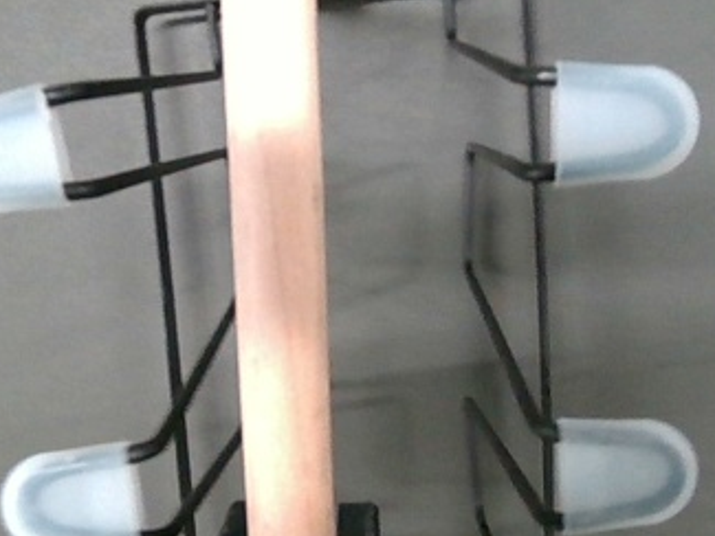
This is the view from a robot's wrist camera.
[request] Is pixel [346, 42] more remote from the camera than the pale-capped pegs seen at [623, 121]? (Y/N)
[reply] Y.
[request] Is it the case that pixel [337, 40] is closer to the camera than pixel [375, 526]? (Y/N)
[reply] N.
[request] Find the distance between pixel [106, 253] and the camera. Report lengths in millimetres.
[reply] I'd say 314 mm.
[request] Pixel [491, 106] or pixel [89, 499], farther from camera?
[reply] Pixel [491, 106] is further away.
